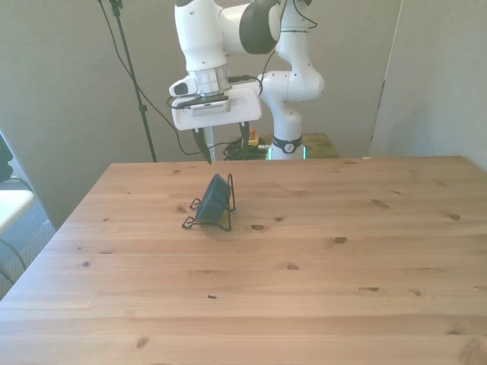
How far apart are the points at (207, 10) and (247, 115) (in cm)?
21.3
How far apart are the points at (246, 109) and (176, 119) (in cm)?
15.9
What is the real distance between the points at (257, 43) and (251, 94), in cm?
9.8
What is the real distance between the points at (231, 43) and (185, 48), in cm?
10.1
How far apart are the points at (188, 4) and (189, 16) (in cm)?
1.9
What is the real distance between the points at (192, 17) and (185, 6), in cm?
2.3
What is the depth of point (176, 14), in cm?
55.8
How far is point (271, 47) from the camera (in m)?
0.62
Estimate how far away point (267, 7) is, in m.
0.58
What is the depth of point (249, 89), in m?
0.63
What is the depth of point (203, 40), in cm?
56.5
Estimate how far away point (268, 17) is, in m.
0.58
